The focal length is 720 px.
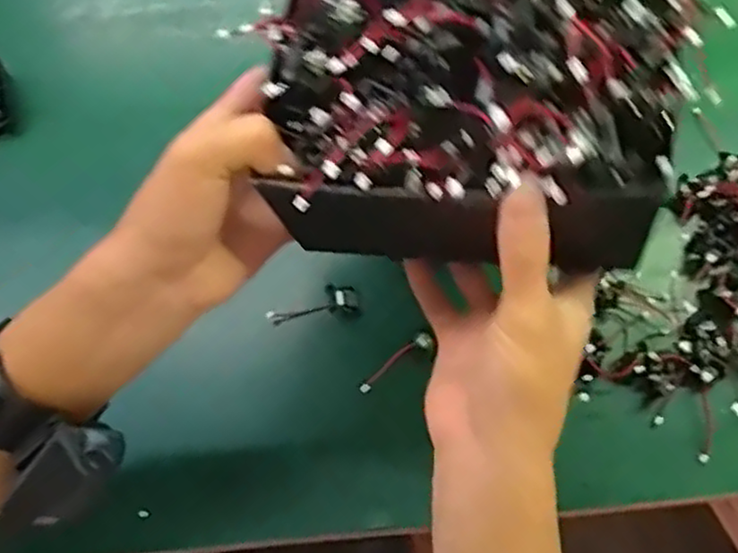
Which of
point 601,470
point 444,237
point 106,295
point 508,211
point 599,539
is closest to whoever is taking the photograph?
point 508,211

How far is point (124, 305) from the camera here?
33.7cm

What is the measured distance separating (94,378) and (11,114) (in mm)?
349

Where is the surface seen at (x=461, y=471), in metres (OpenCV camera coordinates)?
(0.043, 0.089, 0.327)

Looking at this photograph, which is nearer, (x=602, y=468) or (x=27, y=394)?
(x=27, y=394)

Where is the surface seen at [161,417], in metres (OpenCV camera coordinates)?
(-0.145, 0.099, 0.508)

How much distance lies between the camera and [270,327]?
20.45 inches

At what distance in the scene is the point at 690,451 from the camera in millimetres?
471

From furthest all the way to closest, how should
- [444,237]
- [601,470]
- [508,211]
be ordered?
[601,470] > [444,237] > [508,211]

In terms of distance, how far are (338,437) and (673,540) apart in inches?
39.70

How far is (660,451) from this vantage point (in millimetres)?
476

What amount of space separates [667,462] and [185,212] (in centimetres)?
35.5

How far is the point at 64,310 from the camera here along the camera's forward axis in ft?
1.124

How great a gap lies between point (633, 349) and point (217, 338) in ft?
0.963

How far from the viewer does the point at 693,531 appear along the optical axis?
4.096ft

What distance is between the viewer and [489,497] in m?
0.324

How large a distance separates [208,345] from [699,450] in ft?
1.133

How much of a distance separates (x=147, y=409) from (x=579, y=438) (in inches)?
11.86

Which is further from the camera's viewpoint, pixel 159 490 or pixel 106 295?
pixel 159 490

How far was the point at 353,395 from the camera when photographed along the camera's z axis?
0.508 metres

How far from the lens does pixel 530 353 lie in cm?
30.5

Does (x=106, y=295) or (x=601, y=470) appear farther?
(x=601, y=470)

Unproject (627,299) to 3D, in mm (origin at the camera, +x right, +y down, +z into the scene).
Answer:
(186, 16, 510)
